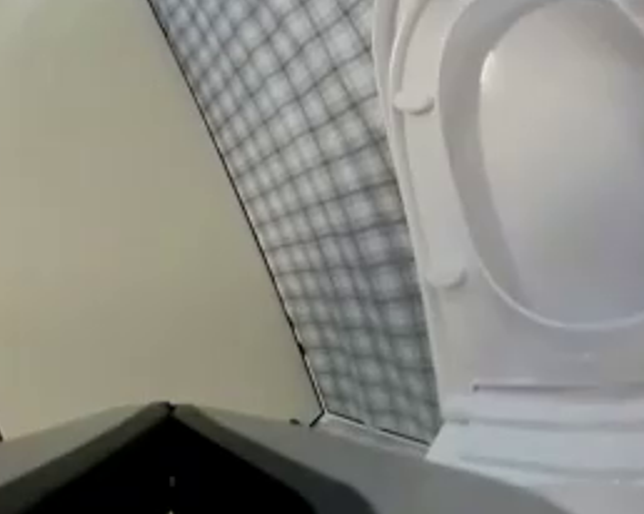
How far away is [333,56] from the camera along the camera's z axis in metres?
0.721

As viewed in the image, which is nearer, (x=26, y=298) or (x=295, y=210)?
(x=26, y=298)

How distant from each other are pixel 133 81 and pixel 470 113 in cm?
91.8

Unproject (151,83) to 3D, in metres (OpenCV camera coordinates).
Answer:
(-0.471, -0.520, 0.963)

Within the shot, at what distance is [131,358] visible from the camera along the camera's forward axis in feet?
2.653

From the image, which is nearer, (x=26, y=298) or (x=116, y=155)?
(x=26, y=298)

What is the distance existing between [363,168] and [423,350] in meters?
0.402

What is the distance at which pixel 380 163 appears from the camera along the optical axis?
2.491 feet

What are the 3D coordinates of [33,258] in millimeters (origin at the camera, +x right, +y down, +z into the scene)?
(-615, 14, 658)

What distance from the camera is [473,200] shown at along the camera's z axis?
42.0cm

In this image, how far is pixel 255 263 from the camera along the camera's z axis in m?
1.152

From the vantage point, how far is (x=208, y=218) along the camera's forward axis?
104.3 centimetres

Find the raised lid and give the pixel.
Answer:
[582, 123]

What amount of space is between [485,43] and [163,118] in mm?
880

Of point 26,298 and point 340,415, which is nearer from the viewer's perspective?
point 26,298

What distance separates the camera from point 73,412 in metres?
0.683

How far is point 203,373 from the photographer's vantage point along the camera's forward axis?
95.7cm

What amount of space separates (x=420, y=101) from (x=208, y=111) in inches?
33.79
